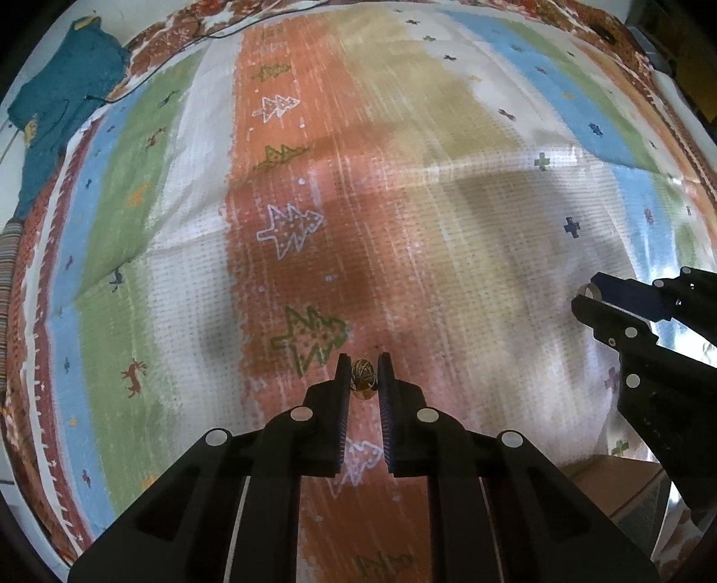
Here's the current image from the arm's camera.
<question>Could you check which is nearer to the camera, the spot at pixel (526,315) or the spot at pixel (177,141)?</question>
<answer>the spot at pixel (526,315)</answer>
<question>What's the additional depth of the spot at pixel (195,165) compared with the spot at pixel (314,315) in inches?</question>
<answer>1.2in</answer>
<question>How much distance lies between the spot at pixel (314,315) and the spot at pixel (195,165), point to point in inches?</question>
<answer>6.5in</answer>
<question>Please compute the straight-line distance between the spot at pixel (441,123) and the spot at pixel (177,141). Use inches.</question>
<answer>9.4in</answer>
